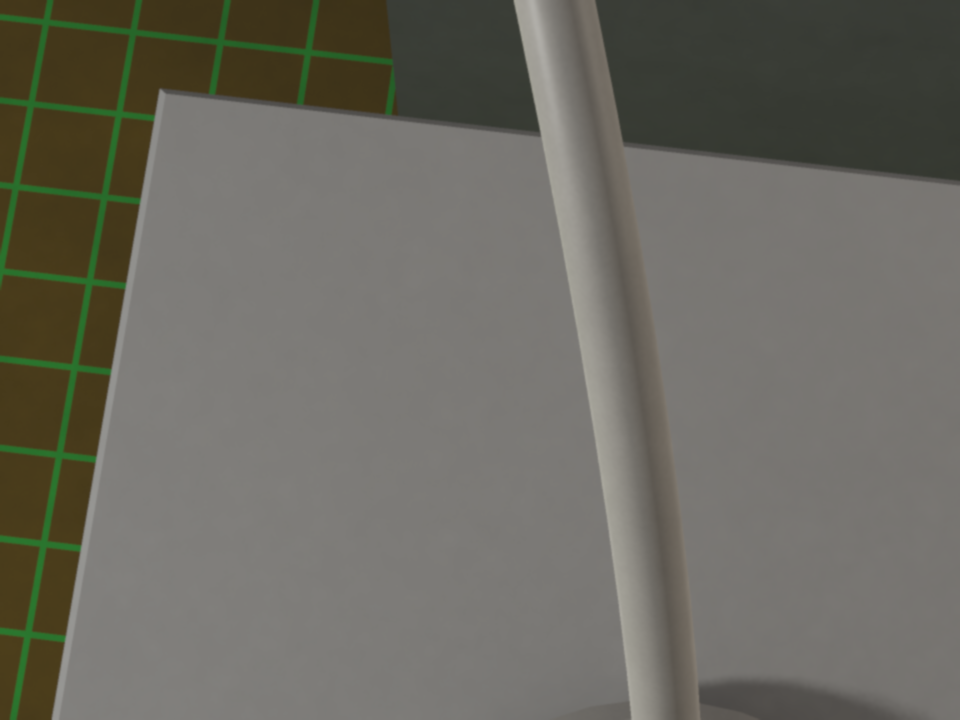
Operator: Find how much deeper the spot at (506, 8) is than the spot at (719, 711) in this image. Reply in plain English.
Robot: Along the optical axis, the spot at (506, 8) is offset behind the spot at (719, 711) by 72.4 cm.
Operator: Camera distance of the spot at (63, 630)? Reply in plain English.
Robot: Looking through the camera, the spot at (63, 630) is about 159.1 cm away.
Operator: Looking at this photo, what's the depth of the spot at (664, 626)? Reply in plain English.
Robot: Seen from the camera, the spot at (664, 626) lies at a depth of 50.4 cm.
Operator: Identify whichever of the spot at (617, 75) and the spot at (165, 284) lies farther from the camera. Reply in plain English.
Robot: When the spot at (617, 75) and the spot at (165, 284) are compared by camera distance, the farther is the spot at (617, 75).
Operator: how far away is the spot at (165, 284) from the spot at (63, 630)
Reply in plain English.
Robot: From the spot at (63, 630) to the spot at (165, 284) it is 84.7 cm.
